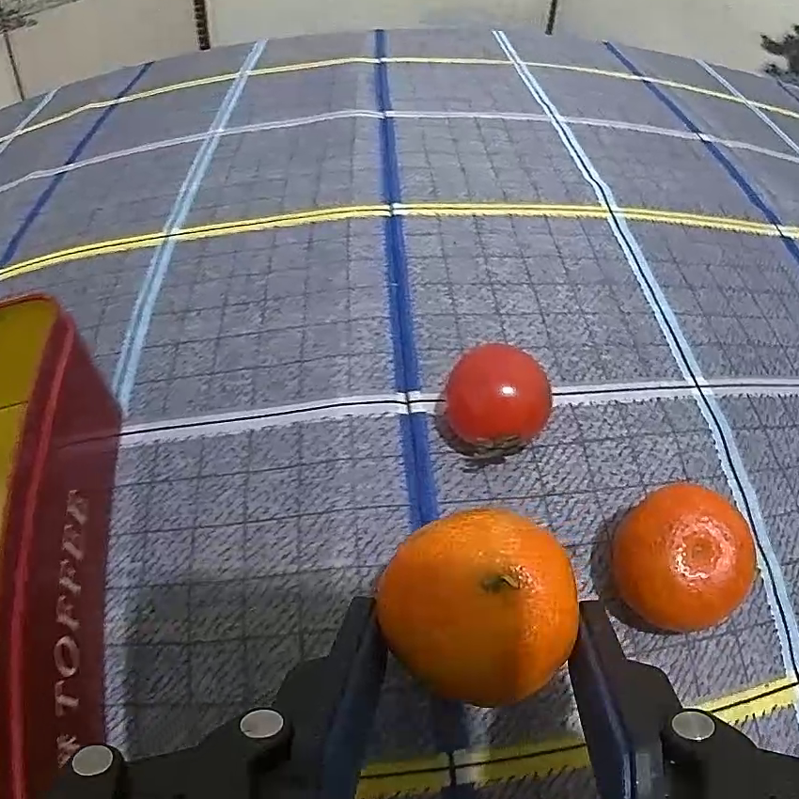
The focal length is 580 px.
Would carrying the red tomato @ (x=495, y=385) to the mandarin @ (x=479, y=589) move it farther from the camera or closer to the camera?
Closer.
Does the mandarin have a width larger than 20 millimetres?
Yes.
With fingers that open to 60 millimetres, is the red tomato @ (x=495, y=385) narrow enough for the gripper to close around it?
Yes.
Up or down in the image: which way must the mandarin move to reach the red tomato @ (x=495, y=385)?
Up.
